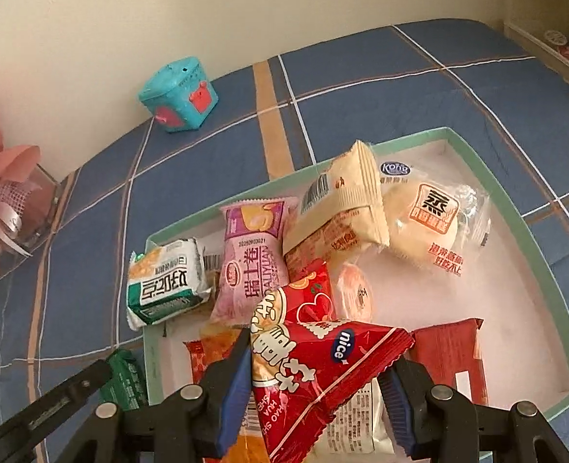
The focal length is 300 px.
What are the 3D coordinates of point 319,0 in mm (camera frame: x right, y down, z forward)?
(43, -361, 357)

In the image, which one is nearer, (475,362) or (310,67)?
(475,362)

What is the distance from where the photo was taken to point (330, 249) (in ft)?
0.526

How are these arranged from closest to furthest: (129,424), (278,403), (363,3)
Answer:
(129,424) → (278,403) → (363,3)

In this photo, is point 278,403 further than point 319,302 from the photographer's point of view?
No

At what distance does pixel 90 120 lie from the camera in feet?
1.438

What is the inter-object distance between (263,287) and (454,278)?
13.0 cm

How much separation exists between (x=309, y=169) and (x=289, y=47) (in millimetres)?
311

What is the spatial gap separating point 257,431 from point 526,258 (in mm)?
206

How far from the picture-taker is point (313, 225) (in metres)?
0.170

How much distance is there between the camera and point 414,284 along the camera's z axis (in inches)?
7.37

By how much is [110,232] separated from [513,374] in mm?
429

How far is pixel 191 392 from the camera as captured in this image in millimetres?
72

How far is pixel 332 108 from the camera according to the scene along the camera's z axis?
30.5 centimetres

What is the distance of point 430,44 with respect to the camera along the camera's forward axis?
0.336 meters

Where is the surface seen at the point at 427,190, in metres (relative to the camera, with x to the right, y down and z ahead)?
(0.086, -0.026, 0.164)

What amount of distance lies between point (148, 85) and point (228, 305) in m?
0.331

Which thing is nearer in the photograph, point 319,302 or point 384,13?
point 319,302

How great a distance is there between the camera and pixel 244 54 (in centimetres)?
41.9

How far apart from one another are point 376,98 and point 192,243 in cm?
24.3

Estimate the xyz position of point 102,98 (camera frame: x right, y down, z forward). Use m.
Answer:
(-0.324, -0.238, 0.415)

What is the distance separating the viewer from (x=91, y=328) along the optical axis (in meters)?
0.273

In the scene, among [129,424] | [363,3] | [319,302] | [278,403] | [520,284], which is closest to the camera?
[129,424]
